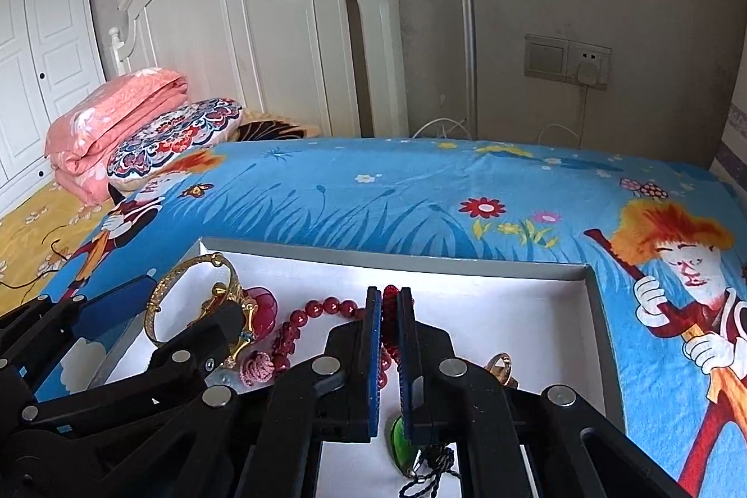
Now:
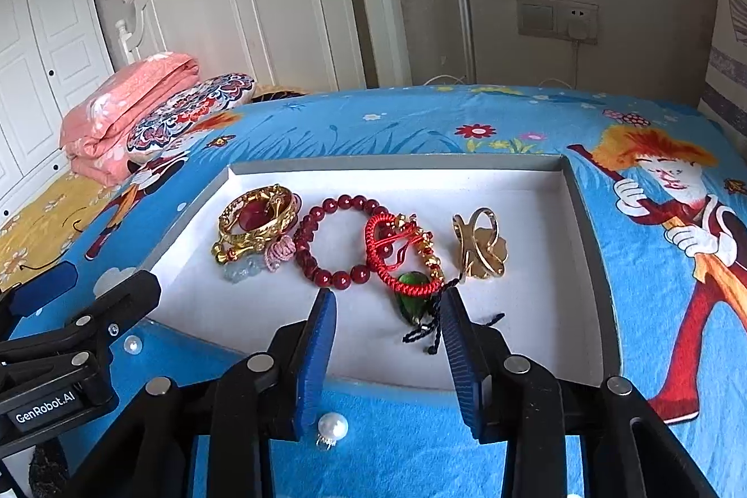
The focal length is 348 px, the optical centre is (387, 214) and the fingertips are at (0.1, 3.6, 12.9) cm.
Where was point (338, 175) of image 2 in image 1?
[326, 270]
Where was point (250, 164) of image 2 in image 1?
[224, 239]
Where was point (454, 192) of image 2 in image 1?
[458, 298]
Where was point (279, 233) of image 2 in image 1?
[254, 346]
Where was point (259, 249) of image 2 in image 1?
[232, 364]
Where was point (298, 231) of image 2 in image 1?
[277, 342]
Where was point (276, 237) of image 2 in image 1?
[251, 352]
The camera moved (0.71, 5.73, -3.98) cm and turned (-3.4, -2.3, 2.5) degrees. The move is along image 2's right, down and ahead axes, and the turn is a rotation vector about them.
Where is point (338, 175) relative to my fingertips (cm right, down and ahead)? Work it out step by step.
In image 1: (326, 270)
Lens distortion: small
Corrected for the turn = (326, 270) rotated by (3.4, 2.3, -2.5) degrees = (343, 251)
Parallax in y = 251 − 175 = 76 px
Pixels from centre = 251 − 214 = 37 px
Depth = (focal length × move down − pixels from centre × move ahead) / parallax = (348 × 5.73 − 37 × (-3.98)) / 76 = (1994.04 − (-147.26)) / 76 = 2141.3 / 76 = 28.2 cm
Right of the camera = (x − centre x) × depth / focal length = (338 − 387) × 28.2 / 348 = -4.0 cm
Down from the camera = (y − centre y) × depth / focal length = (175 − 214) × 28.2 / 348 = -3.2 cm
From the fingertips = (right, down, depth) − fingertips = (-4.0, -3.2, 28.2) − (0.1, 3.6, 12.9) = (-4.1, -6.8, 15.3) cm
If I closed now, would that point be between the fingertips? no
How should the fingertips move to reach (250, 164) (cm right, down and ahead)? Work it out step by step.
In image 1: (224, 239)
Lens distortion: too large to triangulate
Depth by eye ≈ 29.9 cm
Right of the camera ≈ -12.6 cm
Down from the camera ≈ -4.6 cm
From the fingertips = (right, down, depth) − fingertips = (-12.6, -4.6, 29.9) − (0.1, 3.6, 12.9) = (-12.7, -8.2, 17.0) cm
If I closed now, would that point be between the fingertips? no
